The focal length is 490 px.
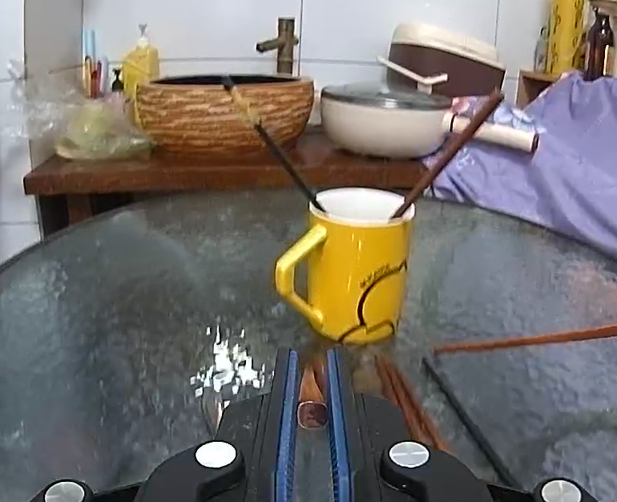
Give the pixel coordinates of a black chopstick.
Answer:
[273,149]

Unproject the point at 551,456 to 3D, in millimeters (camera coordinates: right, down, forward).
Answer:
(160, 137, 277)

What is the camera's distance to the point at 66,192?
0.846m

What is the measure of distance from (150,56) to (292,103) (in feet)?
1.548

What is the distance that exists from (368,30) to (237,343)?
113.3 centimetres

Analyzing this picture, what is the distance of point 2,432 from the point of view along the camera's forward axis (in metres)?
0.271

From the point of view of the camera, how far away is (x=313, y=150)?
3.366 ft

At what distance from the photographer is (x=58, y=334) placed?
38.5 cm

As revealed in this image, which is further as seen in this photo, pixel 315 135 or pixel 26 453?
pixel 315 135

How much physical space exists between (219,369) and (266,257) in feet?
0.678

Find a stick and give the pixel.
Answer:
(565, 337)

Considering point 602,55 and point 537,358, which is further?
point 602,55

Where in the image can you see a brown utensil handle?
(457, 147)

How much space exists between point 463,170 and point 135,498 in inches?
38.31

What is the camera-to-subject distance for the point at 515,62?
136.8cm

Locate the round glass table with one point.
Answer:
(76, 335)

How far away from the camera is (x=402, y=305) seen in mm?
461

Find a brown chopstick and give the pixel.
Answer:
[314, 403]

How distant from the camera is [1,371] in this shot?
0.328 m

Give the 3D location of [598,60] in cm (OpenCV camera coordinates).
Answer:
(76.2, -49.4, 106.1)

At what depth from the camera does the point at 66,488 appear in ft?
0.208

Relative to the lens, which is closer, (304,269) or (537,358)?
(537,358)

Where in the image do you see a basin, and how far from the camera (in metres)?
[228,111], 0.875 metres
